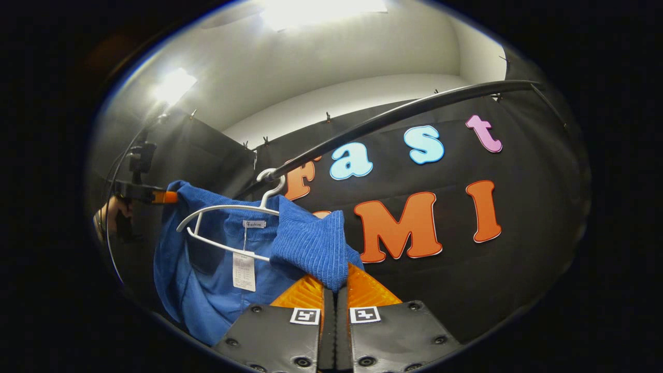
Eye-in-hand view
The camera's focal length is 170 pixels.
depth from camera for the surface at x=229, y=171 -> About 1.063 m
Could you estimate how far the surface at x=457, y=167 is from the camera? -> About 0.596 m
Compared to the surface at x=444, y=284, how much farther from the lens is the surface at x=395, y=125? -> About 0.380 m
